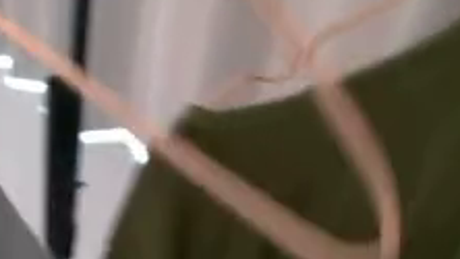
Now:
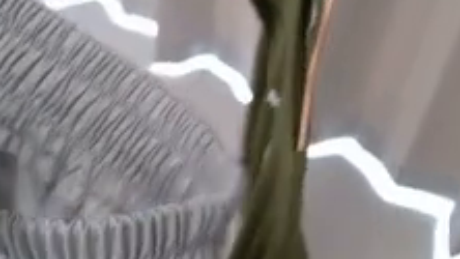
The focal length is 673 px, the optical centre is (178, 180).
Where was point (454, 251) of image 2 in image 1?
out of view
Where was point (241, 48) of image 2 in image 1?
hidden
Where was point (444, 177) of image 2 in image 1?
out of view
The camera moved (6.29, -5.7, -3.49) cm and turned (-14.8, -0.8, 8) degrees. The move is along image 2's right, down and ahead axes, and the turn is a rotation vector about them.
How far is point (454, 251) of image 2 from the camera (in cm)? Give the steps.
In image 1: out of view, so can't triangulate
Depth ≈ 143.5 cm
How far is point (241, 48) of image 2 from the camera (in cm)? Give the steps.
In image 1: hidden, so can't triangulate
Depth ≈ 159.5 cm
